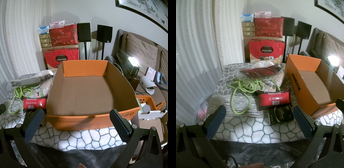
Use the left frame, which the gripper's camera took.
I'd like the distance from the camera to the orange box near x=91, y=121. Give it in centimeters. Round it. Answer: 17 cm.
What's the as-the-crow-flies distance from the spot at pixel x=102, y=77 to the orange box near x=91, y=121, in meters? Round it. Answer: 0.30 m.
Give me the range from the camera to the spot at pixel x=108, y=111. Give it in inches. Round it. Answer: 10 in.
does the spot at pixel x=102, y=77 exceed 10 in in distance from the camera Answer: Yes.
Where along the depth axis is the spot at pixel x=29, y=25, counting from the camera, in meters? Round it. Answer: 0.38 m.
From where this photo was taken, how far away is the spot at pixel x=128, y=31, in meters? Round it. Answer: 0.84 m.
